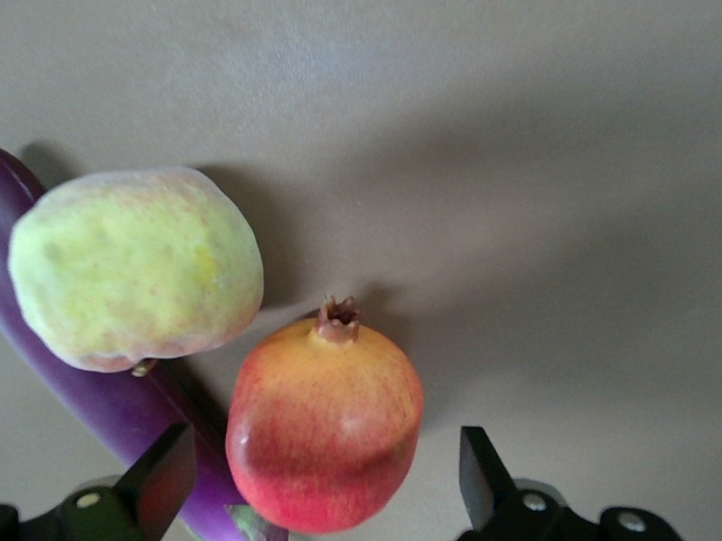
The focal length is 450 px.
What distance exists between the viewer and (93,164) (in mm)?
187

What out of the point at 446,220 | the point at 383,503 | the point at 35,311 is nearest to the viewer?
the point at 35,311

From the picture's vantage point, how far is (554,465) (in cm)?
21.3

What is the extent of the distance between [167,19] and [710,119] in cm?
19.9

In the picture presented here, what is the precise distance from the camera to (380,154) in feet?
0.57

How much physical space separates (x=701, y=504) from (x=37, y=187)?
1.057 ft

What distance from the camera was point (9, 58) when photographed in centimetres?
17.6

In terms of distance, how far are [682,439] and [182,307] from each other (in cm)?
21.9

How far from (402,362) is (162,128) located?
132 millimetres

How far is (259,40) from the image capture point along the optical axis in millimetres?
165

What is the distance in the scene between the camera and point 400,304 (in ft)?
0.64

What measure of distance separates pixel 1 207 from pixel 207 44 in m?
0.10

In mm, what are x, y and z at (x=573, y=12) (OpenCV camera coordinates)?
(72, -87, 151)

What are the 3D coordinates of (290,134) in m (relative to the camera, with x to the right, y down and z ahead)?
(-0.027, -0.053, 0.175)

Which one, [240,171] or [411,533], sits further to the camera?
[411,533]

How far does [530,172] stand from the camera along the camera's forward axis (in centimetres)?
17.0

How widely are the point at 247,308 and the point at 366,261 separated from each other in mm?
55

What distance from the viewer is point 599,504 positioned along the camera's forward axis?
0.22 meters

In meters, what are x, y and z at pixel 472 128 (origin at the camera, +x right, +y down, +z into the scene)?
(0.041, -0.053, 0.167)

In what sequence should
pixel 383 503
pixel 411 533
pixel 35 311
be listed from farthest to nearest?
pixel 411 533
pixel 383 503
pixel 35 311

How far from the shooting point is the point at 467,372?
20.1cm

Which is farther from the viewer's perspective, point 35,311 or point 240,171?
point 240,171
